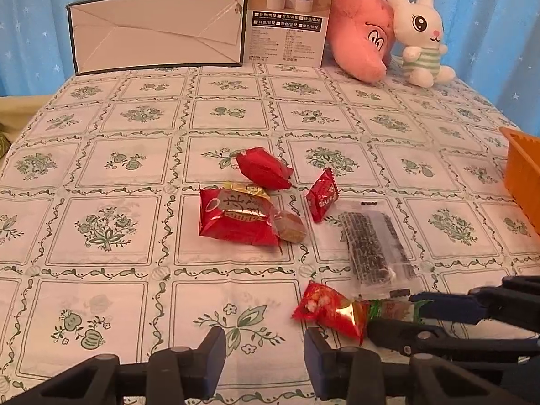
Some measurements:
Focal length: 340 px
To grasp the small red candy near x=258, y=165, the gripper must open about 1.0 in.
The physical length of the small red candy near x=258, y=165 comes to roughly 1.9 in.
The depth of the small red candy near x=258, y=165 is 10.4 in.
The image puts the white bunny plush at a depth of 17.1 in.
